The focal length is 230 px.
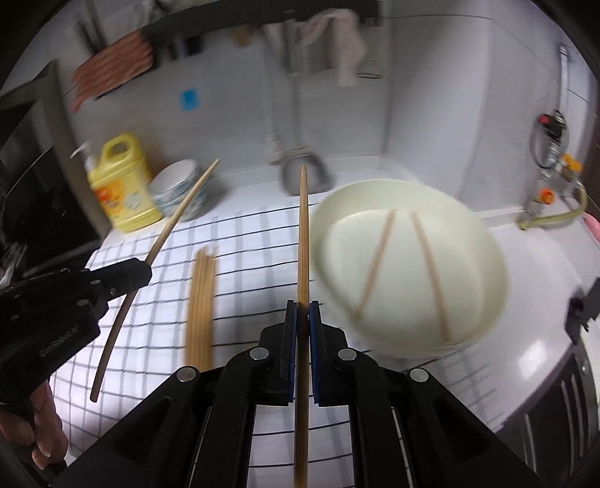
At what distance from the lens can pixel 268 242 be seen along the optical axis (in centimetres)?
38.2

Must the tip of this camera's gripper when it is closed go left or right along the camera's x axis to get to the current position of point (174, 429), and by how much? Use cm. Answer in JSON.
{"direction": "left", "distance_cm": 3.5}

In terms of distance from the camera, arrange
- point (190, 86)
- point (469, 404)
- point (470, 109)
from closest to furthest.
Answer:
point (469, 404), point (470, 109), point (190, 86)

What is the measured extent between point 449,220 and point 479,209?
0.104 m

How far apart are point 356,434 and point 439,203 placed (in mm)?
389

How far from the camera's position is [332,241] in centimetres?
34.3

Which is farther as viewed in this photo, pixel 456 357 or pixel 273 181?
pixel 273 181

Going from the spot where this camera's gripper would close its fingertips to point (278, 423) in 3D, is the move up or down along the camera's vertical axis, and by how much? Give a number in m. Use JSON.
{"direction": "down", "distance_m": 0.142}

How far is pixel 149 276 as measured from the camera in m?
0.141

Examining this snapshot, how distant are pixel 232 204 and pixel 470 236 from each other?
463mm

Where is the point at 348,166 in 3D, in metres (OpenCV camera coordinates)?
(0.115, -0.219, 0.525)

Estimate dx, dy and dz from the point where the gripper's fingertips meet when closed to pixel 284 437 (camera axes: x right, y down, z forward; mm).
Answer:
(-18, 154, 58)

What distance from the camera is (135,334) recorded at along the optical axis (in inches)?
10.64

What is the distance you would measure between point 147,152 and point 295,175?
343mm

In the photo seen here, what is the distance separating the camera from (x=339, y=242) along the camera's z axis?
0.341 meters

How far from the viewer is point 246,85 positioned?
1.156 ft

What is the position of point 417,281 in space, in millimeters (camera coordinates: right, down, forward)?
(157, 34, 284)

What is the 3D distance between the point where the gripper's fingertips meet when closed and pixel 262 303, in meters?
0.186

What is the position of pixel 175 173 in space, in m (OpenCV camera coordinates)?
(-0.266, -0.175, 0.412)

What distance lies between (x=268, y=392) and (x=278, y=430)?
0.630 ft

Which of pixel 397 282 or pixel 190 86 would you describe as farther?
pixel 190 86

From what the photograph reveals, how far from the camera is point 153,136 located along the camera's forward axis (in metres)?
0.375

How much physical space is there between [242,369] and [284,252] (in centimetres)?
29.9

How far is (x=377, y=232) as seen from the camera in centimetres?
35.0

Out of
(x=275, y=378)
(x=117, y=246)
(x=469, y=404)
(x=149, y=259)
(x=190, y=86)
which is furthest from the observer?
(x=117, y=246)

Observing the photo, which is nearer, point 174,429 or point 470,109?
point 174,429

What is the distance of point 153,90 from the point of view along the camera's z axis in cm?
30.0
